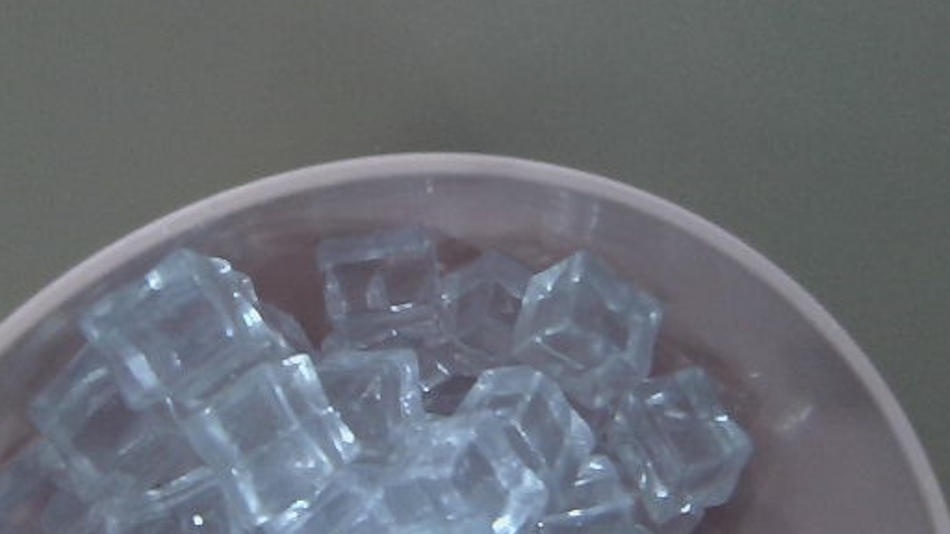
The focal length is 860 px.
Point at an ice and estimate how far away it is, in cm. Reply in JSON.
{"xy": [587, 329], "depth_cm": 18.4}
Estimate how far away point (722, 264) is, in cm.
15.4
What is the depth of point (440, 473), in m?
0.173
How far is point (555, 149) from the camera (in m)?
0.248
